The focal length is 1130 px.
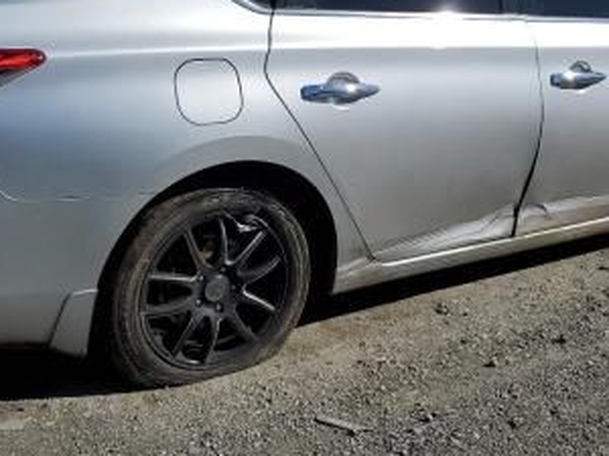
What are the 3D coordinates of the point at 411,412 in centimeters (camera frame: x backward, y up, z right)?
(-353, -56, 33)

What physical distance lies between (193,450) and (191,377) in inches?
14.7

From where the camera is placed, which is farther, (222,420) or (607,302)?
(607,302)

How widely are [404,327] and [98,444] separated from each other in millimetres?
1307

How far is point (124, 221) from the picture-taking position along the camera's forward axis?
3.22 meters

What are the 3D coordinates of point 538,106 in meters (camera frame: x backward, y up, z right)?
(-4.04, 0.44, 0.84)

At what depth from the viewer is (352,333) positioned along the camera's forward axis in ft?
13.4

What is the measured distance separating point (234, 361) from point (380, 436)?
571mm

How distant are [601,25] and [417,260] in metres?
1.20

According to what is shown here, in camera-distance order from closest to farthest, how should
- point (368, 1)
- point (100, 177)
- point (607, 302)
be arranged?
point (100, 177) < point (368, 1) < point (607, 302)

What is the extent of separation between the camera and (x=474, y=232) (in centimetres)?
409

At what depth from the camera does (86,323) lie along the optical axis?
130 inches

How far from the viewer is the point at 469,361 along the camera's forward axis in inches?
153

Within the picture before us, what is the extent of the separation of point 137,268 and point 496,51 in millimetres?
1497

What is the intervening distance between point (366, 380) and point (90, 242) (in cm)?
107

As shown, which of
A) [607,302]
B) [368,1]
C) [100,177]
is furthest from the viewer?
[607,302]

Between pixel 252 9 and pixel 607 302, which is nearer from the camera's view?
pixel 252 9

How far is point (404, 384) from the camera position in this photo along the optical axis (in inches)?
146

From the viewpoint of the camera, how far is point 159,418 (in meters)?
3.41

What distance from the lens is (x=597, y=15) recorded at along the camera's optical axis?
432 centimetres

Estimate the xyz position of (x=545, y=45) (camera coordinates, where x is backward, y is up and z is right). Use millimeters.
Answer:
(-4064, 663, 874)

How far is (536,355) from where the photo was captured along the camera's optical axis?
155 inches

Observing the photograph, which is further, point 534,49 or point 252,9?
point 534,49
